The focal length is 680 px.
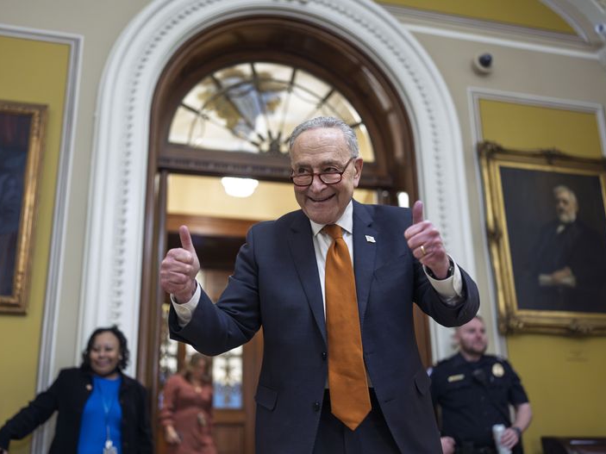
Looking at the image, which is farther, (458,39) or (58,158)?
(458,39)

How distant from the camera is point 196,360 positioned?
6170 mm

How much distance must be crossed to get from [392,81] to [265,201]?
10.6 ft

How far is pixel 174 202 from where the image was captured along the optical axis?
26.6ft

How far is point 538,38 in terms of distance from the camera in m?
6.10

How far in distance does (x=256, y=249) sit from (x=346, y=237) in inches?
10.4

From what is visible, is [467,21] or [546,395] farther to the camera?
[467,21]

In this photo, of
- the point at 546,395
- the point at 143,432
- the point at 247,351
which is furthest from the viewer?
the point at 247,351

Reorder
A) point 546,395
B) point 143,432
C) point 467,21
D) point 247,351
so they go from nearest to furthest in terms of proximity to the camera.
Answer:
1. point 143,432
2. point 546,395
3. point 467,21
4. point 247,351

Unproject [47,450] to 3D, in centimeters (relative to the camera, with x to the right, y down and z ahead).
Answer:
(-147, 129, 388)

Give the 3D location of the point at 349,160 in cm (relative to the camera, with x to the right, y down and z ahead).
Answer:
(13, -19, 190)

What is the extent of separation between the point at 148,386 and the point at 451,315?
10.3 feet

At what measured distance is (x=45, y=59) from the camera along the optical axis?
474cm

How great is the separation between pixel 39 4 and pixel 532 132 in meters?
3.99

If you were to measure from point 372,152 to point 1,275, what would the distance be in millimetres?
3053

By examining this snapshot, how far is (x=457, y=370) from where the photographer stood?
14.1ft

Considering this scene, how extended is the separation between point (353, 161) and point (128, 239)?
278 centimetres

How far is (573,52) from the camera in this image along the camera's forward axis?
20.2 feet

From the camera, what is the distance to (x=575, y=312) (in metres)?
5.22

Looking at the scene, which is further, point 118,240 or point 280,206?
point 280,206

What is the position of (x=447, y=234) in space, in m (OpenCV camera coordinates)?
(1.07, 0.06, 5.04)

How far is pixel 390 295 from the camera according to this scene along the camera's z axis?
1.83m

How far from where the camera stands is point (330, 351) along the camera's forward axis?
1747 millimetres
